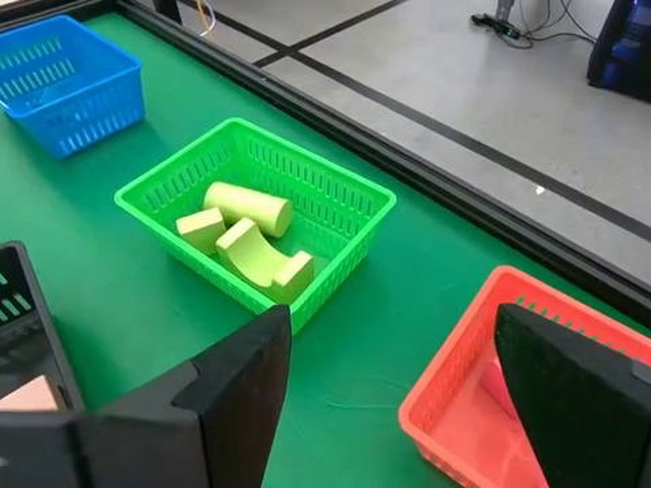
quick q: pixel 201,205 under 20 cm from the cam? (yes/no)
no
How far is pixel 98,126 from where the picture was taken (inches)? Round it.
Roughly 16 in.
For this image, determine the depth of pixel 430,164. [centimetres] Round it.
Estimated at 36 cm.
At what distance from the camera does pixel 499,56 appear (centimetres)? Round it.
Around 218 cm.
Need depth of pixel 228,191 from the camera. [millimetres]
That's 323 mm.
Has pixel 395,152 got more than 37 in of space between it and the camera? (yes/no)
no
